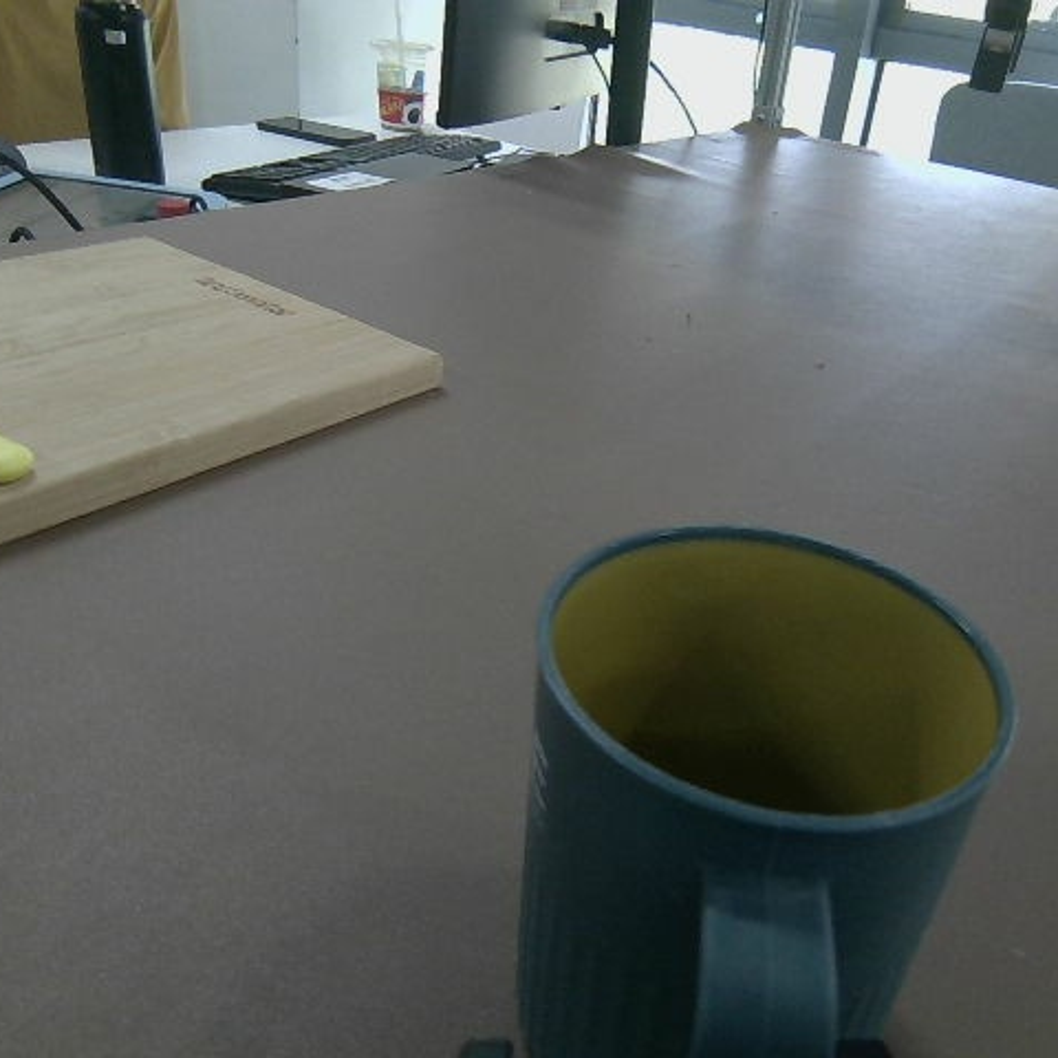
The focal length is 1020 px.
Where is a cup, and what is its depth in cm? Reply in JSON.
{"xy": [774, 728], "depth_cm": 22.4}
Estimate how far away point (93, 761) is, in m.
0.267
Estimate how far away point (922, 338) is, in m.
0.655
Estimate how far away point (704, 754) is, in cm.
23.0
